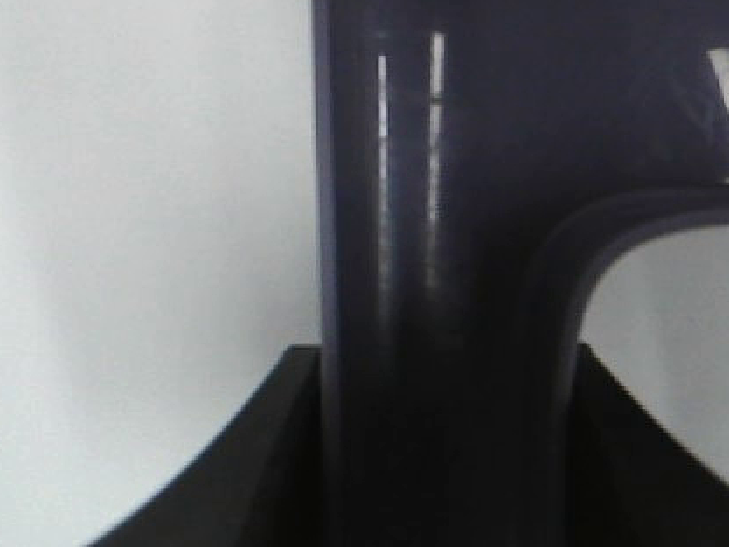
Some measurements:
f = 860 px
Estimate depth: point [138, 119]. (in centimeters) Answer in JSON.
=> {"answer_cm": 16.4}
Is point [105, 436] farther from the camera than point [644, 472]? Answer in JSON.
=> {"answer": true}
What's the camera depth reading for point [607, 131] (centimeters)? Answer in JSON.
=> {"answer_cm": 14.4}
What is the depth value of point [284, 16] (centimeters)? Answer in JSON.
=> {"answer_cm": 15.8}
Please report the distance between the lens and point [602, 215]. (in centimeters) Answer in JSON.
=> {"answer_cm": 14.5}
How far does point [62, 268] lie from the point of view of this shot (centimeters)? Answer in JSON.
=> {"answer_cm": 17.3}
